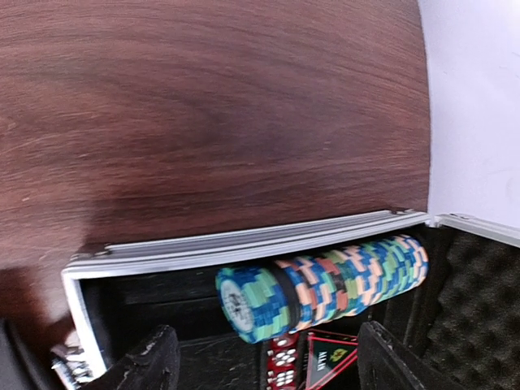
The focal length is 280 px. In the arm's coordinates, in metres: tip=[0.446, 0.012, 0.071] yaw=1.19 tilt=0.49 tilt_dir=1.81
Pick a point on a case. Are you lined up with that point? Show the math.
Case: at (244, 244)
Going straight down, the gripper lands at: (252, 319)
Offset right in the image ≈ 0.005 m (as if seen from straight overhead; perspective puts the point's pixel left of the landing spot)
Offset up in the image ≈ 0.029 m
Image right, in the arm's axes = (cos(yaw), sin(yaw)) = (cos(1.19), sin(1.19)) = (0.372, 0.928)
Image up, in the arm's axes = (-sin(yaw), cos(yaw)) = (-0.928, 0.372)
Move = offset right × image right + offset up × image up = 0.005 × (0.372, 0.928) + 0.029 × (-0.928, 0.372) = (-0.025, 0.015) m
Goal = tip + move = (0.446, 0.012) + (-0.025, 0.015) = (0.421, 0.027) m
Distance to move = √((-0.025)² + 0.015²) = 0.029 m
Lined up (within 0.02 m)? 0.029 ≥ 0.02, so no
